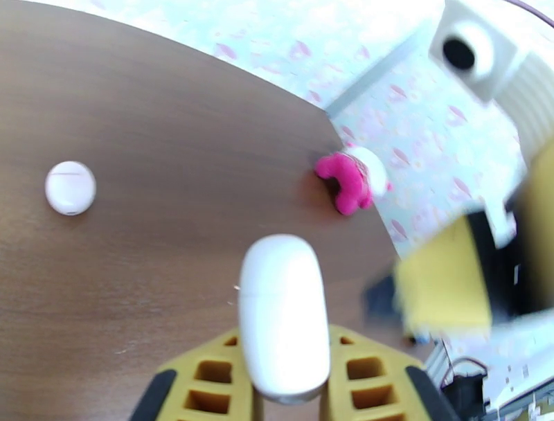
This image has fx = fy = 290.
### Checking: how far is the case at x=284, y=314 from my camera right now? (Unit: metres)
0.059 m.

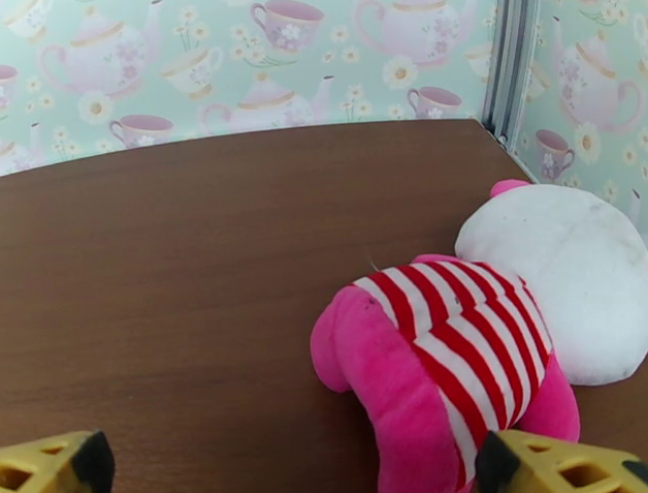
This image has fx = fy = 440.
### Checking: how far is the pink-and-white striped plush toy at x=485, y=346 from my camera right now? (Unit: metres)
0.143 m.

